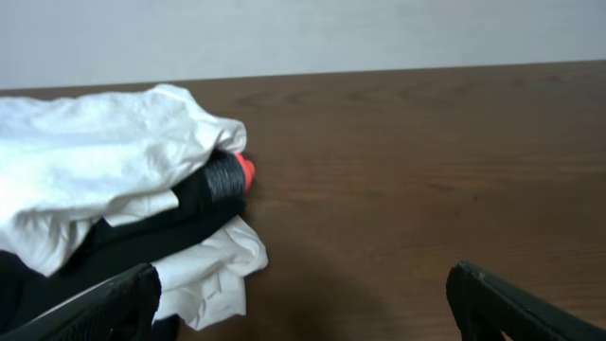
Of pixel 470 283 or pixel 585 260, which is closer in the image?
pixel 470 283

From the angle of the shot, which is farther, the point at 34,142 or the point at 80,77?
the point at 80,77

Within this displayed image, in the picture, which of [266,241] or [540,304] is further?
[266,241]

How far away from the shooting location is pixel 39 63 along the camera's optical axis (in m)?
0.54

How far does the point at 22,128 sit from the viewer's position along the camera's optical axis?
199 millimetres

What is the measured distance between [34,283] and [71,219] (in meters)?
0.04

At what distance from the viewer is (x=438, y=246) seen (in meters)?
0.32

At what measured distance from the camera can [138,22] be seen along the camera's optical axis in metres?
0.52

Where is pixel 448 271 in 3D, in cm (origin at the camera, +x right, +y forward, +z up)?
(13.8, 29.4, -9.7)

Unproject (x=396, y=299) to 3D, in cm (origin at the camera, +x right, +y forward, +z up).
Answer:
(8.2, 27.4, -11.5)

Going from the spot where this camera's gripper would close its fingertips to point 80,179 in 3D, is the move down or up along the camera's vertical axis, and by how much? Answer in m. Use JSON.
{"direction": "up", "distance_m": 0.029}

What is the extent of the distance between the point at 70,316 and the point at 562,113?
0.68 metres

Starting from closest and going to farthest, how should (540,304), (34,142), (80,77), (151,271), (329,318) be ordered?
(540,304), (151,271), (34,142), (329,318), (80,77)

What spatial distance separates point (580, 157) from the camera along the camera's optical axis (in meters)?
0.43

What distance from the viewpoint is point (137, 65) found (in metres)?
0.57

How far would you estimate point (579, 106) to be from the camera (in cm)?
53.4

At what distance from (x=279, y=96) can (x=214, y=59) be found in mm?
151

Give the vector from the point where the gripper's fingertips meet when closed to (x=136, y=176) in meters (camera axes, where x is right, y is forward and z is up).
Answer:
(-0.112, 0.110, 0.030)

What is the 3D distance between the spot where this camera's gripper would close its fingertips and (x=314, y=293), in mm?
199

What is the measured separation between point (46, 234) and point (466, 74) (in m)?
0.70

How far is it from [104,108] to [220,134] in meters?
0.09

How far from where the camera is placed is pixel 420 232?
1.079ft

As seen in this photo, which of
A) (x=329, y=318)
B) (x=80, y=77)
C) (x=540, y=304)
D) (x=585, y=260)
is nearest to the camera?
(x=540, y=304)

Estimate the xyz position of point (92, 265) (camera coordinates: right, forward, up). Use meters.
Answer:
(-0.141, 0.202, -0.063)

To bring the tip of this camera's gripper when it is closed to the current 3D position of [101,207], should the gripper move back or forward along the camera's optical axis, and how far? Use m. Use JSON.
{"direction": "forward", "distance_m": 0.092}

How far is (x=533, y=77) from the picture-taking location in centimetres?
62.1

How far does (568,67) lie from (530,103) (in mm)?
234
